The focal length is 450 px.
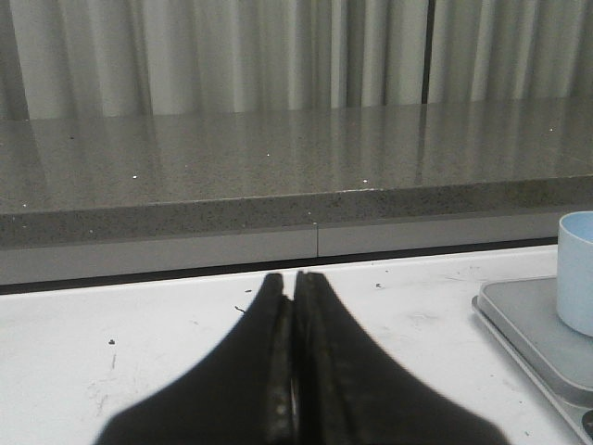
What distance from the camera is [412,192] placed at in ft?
1.783

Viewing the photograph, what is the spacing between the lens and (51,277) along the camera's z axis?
52.9 centimetres

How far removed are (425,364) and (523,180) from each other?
28.8 centimetres

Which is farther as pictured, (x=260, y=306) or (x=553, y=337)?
(x=553, y=337)

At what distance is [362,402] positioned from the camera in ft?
0.204

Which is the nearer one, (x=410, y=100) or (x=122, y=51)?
(x=122, y=51)

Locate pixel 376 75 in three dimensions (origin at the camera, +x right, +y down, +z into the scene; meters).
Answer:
(0.201, -0.320, 1.156)

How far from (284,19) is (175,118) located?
34.5 centimetres

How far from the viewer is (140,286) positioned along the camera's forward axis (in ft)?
1.731

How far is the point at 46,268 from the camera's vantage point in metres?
0.523

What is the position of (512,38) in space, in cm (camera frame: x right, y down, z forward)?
(55.7, -42.2, 118.5)

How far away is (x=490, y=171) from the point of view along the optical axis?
59.1 cm

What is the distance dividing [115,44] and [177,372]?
0.874 m

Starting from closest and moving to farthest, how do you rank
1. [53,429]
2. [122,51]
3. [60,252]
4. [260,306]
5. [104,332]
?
[260,306] → [53,429] → [104,332] → [60,252] → [122,51]

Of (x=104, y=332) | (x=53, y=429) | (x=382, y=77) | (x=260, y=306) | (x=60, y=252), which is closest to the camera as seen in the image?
(x=260, y=306)

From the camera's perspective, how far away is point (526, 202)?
571mm

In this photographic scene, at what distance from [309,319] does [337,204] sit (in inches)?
17.64

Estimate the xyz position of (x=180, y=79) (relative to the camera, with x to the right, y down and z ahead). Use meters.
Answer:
(-0.277, -0.290, 1.079)

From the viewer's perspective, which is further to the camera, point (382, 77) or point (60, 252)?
point (382, 77)

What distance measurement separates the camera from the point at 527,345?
0.358m

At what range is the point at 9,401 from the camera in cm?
36.1

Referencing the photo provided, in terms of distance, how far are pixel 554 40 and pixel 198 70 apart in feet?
3.085

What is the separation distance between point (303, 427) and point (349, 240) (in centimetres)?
48.9
